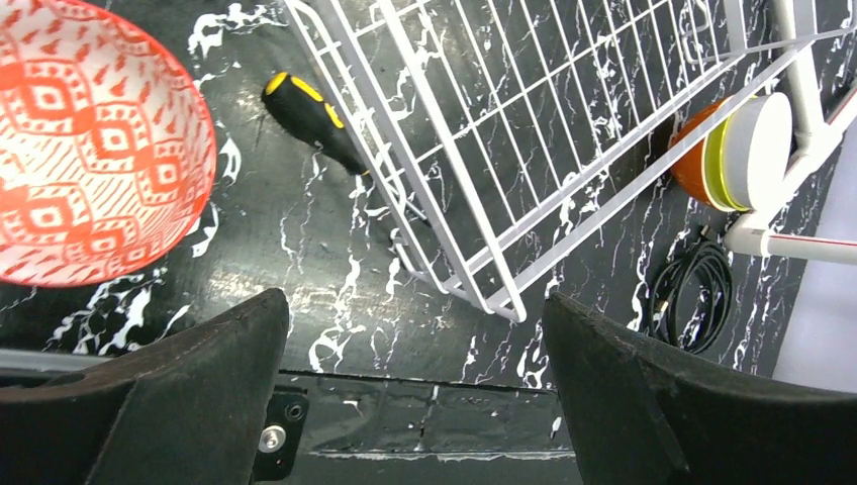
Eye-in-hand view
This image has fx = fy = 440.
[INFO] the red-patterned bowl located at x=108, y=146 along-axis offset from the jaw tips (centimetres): 9.9
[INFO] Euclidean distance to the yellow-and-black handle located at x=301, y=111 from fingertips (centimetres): 17.5
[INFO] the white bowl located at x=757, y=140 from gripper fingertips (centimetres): 40.3
